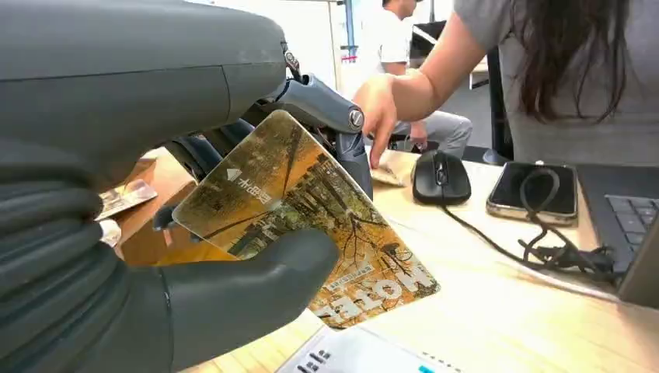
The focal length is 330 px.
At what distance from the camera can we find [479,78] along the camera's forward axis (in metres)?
2.040

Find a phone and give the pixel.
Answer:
(533, 190)

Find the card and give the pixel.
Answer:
[310, 222]

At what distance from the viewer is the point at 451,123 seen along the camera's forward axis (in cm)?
158.6

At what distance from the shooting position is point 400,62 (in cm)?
156.2
